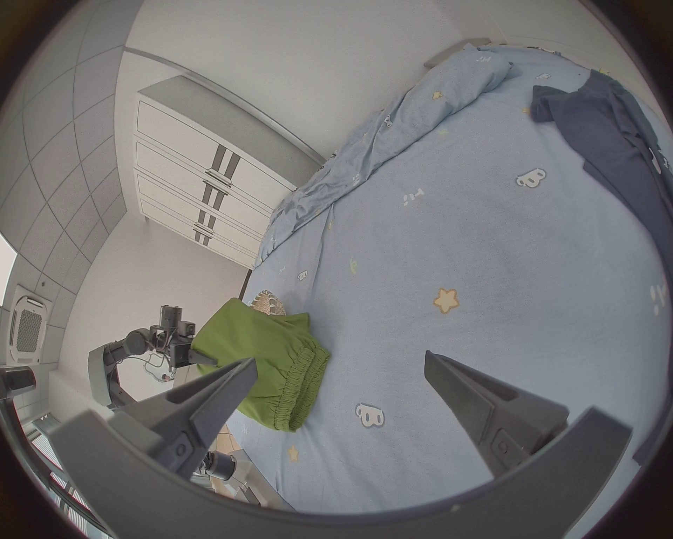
### Depth order question: does the spot at pixel <334, 132> come after the spot at pixel <419, 353> going away from the camera? Answer yes or no.
Yes

### Say the depth of the spot at pixel <291, 377>. I need it in inches.
11.8

### Judging from the image, how far is the spot at pixel <189, 152> from the spot at pixel <291, 377> (inches)?
64.2

